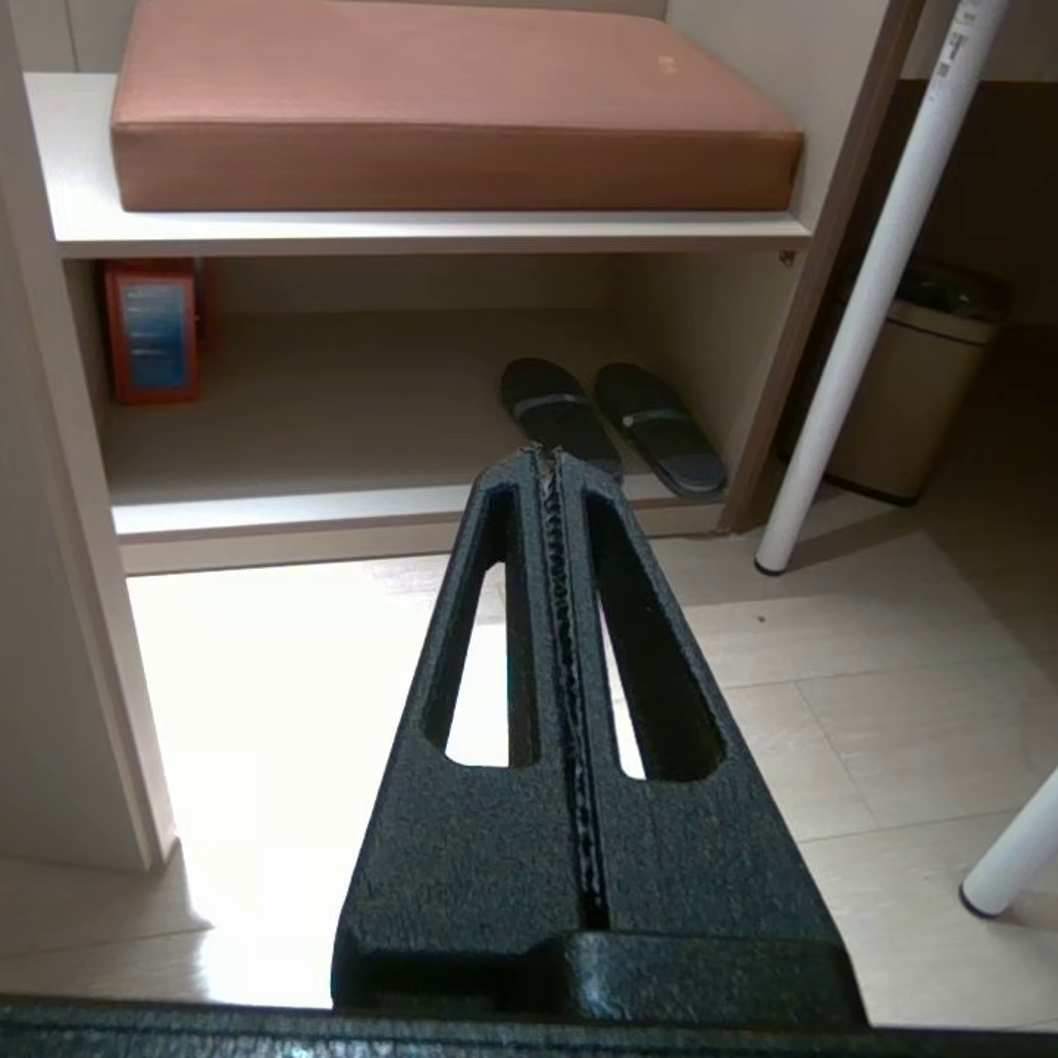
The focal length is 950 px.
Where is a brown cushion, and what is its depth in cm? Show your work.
Pixel: (448, 103)
Endpoints: (113, 105), (776, 105)
Apparent size = 776 - 113 = 663 px
Real size ≈ 69.4 cm
Depth = focal length × real size / apparent size = 950 × 69.4 / 663 = 99.4 cm
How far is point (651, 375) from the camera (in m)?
1.38
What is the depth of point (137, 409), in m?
1.29
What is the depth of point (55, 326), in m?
0.53
